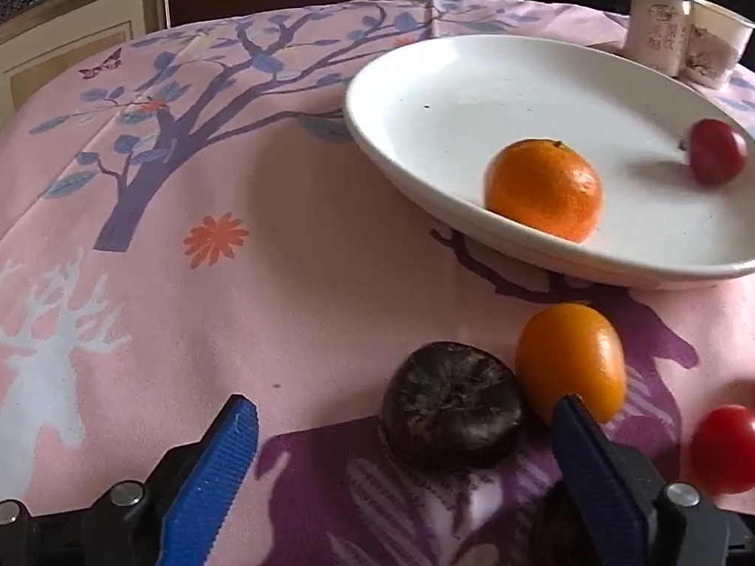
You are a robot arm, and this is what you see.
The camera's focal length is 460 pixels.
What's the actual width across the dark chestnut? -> That'd be about 1.6 inches.
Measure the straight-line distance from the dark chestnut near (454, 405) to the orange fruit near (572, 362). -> I get 1.4 inches.
